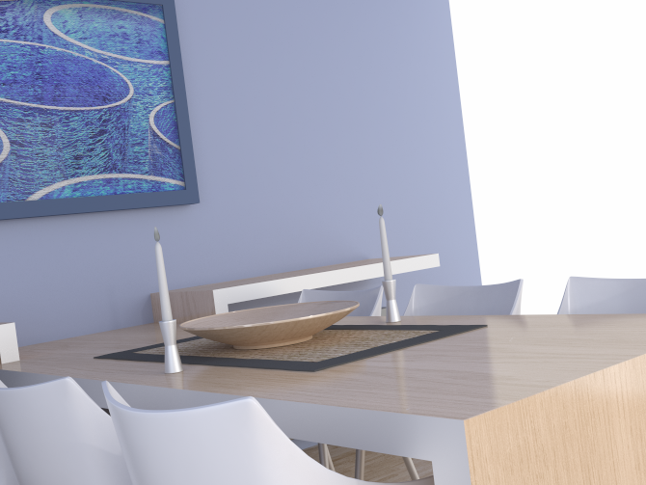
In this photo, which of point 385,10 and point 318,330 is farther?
point 385,10

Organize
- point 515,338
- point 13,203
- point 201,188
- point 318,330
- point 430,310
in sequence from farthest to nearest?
point 201,188
point 13,203
point 430,310
point 318,330
point 515,338

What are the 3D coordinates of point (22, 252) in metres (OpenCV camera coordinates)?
(-1.13, 0.04, 3.18)

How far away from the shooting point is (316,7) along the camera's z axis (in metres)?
4.28

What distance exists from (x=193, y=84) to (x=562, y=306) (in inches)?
79.1

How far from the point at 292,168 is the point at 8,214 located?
1.45m

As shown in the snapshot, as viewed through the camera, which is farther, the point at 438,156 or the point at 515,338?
the point at 438,156

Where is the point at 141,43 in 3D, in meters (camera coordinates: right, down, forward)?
(-0.75, -0.82, 3.51)

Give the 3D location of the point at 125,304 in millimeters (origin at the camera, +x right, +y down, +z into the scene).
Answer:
(-803, 251, 3452)

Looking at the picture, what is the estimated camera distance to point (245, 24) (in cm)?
397

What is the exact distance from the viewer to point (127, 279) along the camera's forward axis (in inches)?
136

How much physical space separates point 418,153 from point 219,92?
1326mm

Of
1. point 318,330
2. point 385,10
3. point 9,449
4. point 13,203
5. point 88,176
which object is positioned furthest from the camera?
point 385,10

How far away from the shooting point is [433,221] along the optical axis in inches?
187

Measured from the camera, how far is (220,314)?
8.24 feet

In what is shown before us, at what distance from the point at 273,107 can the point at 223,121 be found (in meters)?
0.31

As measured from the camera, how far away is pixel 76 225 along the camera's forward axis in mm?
3335

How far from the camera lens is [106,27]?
3.41 metres

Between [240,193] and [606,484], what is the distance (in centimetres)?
266

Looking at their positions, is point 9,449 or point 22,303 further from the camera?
point 22,303

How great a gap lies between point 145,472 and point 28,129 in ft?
7.10

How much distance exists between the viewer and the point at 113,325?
3.41m

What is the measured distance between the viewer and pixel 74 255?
332 cm
